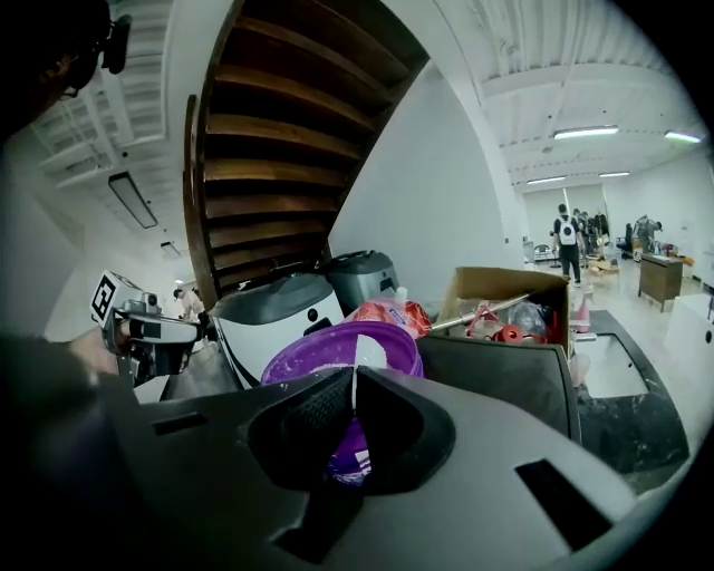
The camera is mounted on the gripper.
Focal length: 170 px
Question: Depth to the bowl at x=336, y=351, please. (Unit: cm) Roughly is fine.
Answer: ~25 centimeters

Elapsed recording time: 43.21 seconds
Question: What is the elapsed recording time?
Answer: The elapsed recording time is 43.21 seconds.

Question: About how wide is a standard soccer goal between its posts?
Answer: A standard soccer goal is about 7.32 metres wide between its posts.

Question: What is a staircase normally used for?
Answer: Moving between floors.

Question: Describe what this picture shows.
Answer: A gripper's dark jaws are near a purple container on a cluttered surface, with a cardboard box of items, wooden stairs and a bright white room with people in the background.

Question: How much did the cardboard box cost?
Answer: The photo can't show that.

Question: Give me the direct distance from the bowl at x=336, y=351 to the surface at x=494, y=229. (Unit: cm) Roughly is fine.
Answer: ~123 centimeters

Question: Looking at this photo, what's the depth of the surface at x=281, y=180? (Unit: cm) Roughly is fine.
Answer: ~104 centimeters

